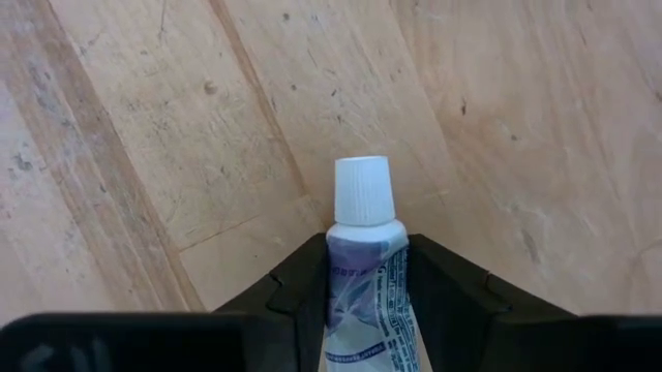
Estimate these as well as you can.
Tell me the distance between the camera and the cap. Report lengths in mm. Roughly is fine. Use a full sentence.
Seen from the camera, the cap lies at a depth of 89 millimetres.
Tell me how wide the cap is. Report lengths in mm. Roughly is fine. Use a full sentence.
Side to side, the width of the cap is about 15 millimetres.
